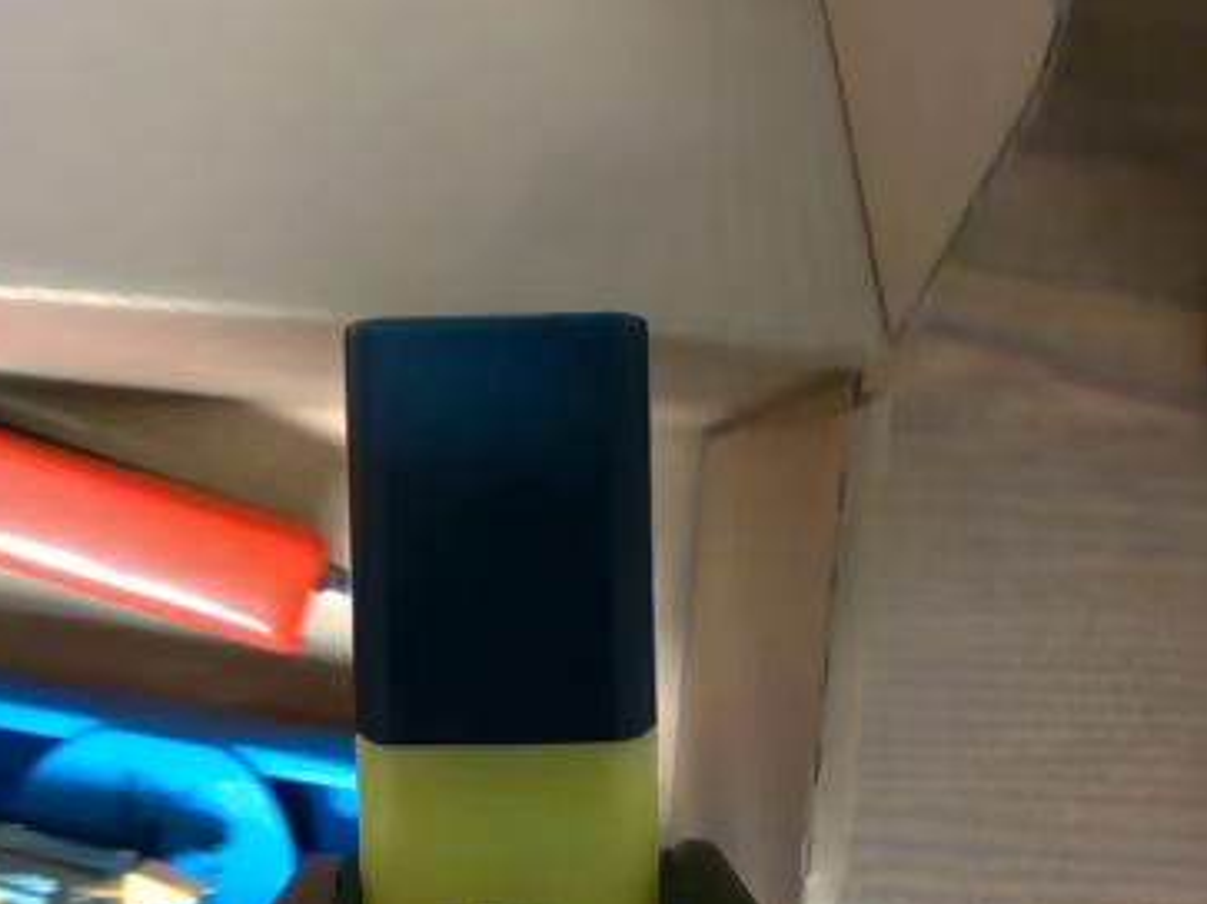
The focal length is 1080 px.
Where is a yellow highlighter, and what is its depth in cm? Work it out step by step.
Position in the image: (500, 450)
Opposite edges: (360, 731), (652, 724)
Apparent span = √((652 − 360)² + (731 − 724)²) = 292 px
True span ≈ 2.1 cm
Distance = focal length × true span ÷ apparent span = 1080 × 2.1 ÷ 292 = 7.8 cm
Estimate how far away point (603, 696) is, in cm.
7.7
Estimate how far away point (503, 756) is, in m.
0.078
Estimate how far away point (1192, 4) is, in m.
0.210
